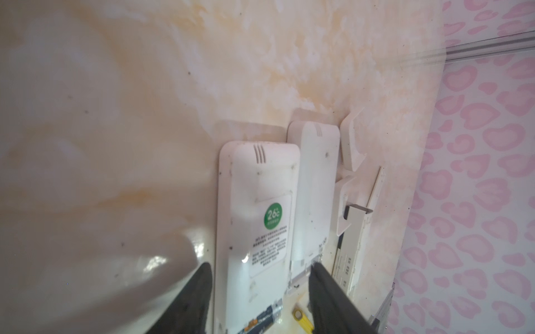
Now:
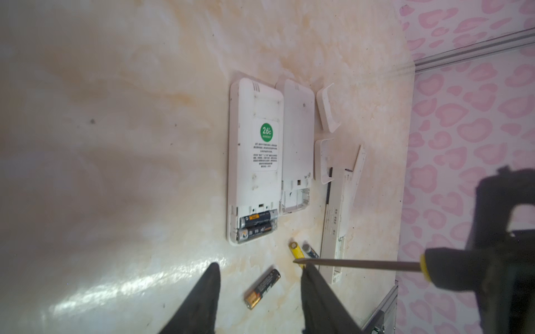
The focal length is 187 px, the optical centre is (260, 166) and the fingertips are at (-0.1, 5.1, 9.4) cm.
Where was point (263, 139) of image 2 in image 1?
[268, 227]
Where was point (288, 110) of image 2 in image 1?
[305, 168]
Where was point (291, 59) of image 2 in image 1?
[312, 83]
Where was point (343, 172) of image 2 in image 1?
[362, 216]
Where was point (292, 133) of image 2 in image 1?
[308, 197]
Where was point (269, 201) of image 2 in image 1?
[272, 300]
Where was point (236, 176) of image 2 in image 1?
[225, 292]
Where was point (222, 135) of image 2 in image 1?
[205, 228]
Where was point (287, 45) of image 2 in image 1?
[309, 62]
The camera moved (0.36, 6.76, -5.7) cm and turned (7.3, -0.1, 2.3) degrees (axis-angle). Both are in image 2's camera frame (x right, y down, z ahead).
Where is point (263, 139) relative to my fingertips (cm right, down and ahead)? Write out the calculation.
In image 1: (268, 227)
Lens distortion: small
Without the rotation = (268, 227) rotated by (-7.3, 0.1, -2.3) degrees = (272, 254)
Shift in y = 254 - 139 = 115 px
Pixels from centre = 254 - 166 = 88 px
Depth = (focal length * move down - pixels from centre * move ahead) / shift = (187 * 6.76 - 88 * (-5.7)) / 115 = (1264.12 - (-501.6)) / 115 = 1765.72 / 115 = 15.4 cm
Right of the camera = (x - centre x) * depth / focal length = (263 - 260) * 15.4 / 187 = 0.2 cm
Down from the camera = (y - centre y) * depth / focal length = (139 - 166) * 15.4 / 187 = -2.2 cm
Offset = (right, down, depth) - fingertips = (0.2, -2.2, 15.4) - (-0.1, 5.1, 9.4) = (0.3, -7.3, 6.0) cm
If I closed now, would that point be between the fingertips? no
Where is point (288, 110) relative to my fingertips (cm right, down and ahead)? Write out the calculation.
In image 1: (305, 168)
Lens distortion: small
Without the rotation = (305, 168) rotated by (-7.3, 0.1, -2.3) degrees = (306, 190)
Shift in y = 190 - 110 = 80 px
Pixels from centre = 190 - 166 = 24 px
Depth = (focal length * move down - pixels from centre * move ahead) / shift = (187 * 6.76 - 24 * (-5.7)) / 80 = (1264.12 - (-136.8)) / 80 = 1400.92 / 80 = 17.5 cm
Right of the camera ~ 2.6 cm
Down from the camera ~ -5.0 cm
Offset = (right, down, depth) - fingertips = (2.6, -5.0, 17.5) - (-0.1, 5.1, 9.4) = (2.7, -10.1, 8.1) cm
If I closed now, would that point be between the fingertips? no
